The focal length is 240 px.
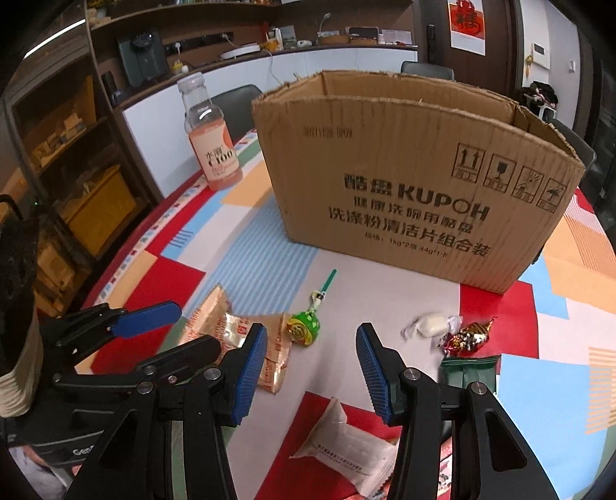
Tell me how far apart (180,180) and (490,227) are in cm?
108.4

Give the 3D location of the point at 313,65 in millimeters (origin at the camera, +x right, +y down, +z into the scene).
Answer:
(19, -1630, 1429)

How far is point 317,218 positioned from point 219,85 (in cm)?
116.3

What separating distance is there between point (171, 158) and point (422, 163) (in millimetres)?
1020

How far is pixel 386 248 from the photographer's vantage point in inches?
7.79

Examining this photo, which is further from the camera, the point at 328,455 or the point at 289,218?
the point at 289,218

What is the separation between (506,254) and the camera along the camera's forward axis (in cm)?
13.7

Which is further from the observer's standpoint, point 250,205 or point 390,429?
point 250,205

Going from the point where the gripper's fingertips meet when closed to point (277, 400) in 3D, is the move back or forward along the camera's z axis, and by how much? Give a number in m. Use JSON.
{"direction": "forward", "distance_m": 0.026}

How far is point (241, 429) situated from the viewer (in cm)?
14.2

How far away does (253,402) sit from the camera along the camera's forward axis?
0.155 m

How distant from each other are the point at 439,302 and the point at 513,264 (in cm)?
7.6

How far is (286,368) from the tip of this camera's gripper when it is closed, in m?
0.062

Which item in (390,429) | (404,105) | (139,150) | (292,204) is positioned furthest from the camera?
(139,150)

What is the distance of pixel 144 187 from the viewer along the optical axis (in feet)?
2.712

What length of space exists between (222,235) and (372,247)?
0.598 feet

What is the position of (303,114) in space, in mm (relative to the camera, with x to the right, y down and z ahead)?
(-5, -94, 127)

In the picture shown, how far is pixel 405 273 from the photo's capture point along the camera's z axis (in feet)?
0.683

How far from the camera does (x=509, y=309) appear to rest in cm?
16.4

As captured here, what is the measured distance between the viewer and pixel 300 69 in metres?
1.385

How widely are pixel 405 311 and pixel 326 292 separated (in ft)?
0.231

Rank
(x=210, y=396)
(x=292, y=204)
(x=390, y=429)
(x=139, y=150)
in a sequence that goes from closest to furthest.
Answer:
(x=210, y=396), (x=390, y=429), (x=292, y=204), (x=139, y=150)

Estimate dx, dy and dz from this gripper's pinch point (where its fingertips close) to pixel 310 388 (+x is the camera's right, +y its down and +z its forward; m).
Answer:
(-0.002, 0.055, 0.029)

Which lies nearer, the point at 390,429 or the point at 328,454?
the point at 328,454

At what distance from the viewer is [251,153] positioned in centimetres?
42.5

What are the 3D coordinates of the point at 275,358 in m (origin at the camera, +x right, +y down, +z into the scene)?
(-0.026, 0.068, 0.163)

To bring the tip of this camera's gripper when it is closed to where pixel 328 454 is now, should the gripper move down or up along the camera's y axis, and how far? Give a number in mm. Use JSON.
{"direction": "down", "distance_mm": 74}
